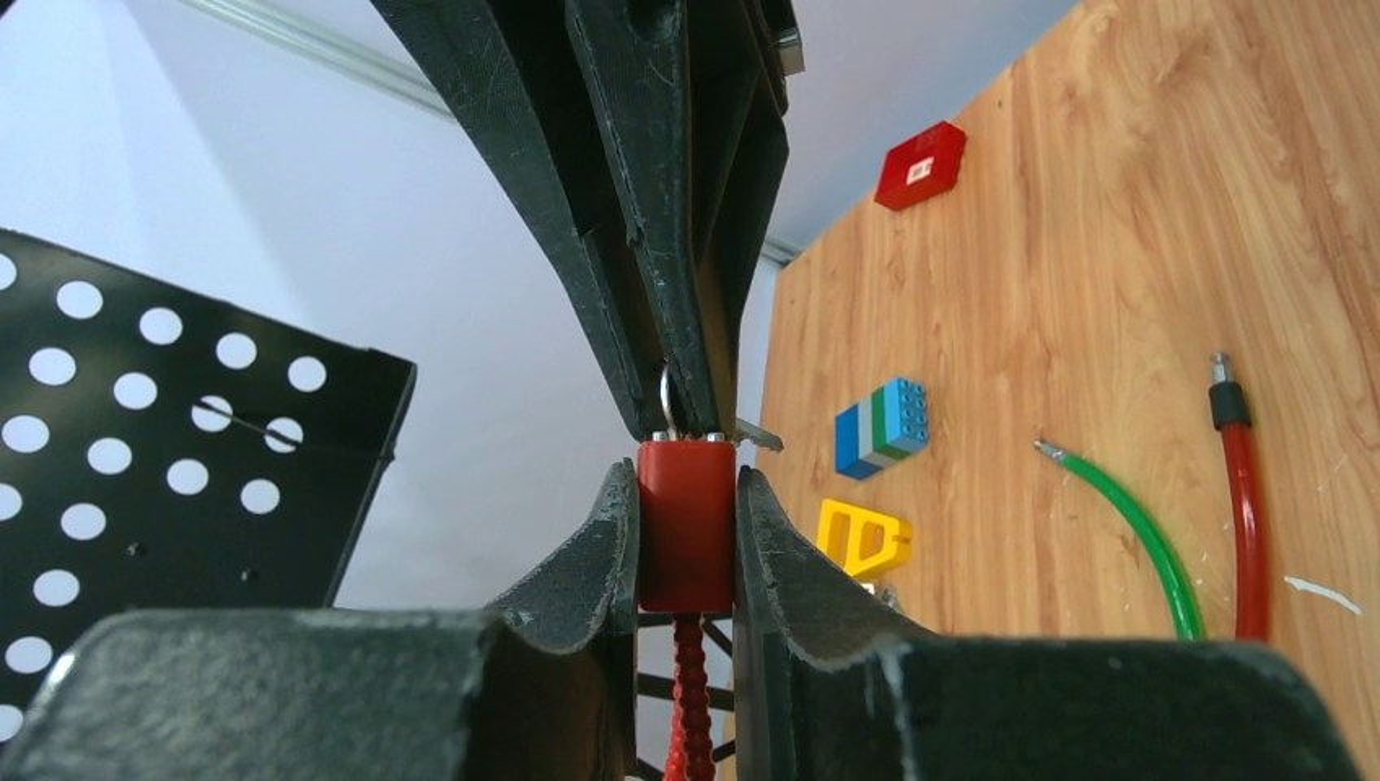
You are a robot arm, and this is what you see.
- depth from camera for the red box near (921, 161)
Measure in cm.
- That's 75.2 centimeters.
- How long do you think the blue-and-green brick block near (884, 423) is? Measure in cm.
- I make the blue-and-green brick block near (884, 423) about 10.2 centimeters.
- teleop here, will the red box near (921, 161) fit between the pads at 20 centimeters open? True or false?
- True
- How wide is the blue-and-green brick block near (884, 423), for grasping purposes? Measure in cm.
- Probably around 6.7 centimeters.
